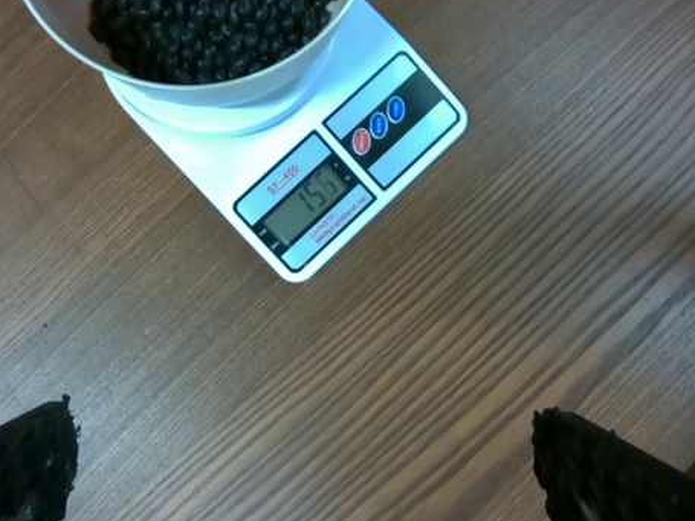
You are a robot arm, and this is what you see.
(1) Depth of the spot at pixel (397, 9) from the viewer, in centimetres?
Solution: 32.5
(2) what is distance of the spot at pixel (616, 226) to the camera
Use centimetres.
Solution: 32.7
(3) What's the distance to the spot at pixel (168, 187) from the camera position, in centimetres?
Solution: 30.5
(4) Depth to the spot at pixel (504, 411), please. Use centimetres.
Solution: 31.4
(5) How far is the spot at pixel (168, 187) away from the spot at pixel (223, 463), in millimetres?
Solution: 174
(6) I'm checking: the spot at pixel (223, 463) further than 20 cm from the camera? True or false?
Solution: True
